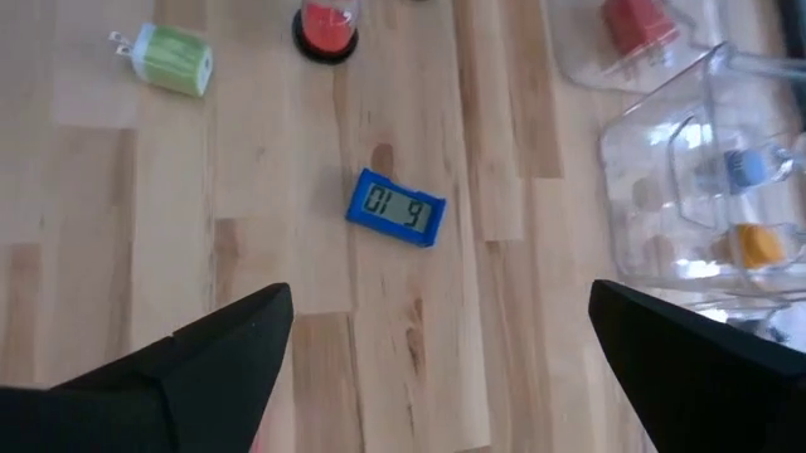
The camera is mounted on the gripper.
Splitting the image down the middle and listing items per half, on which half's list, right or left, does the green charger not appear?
right
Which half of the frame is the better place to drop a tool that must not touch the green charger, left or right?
right
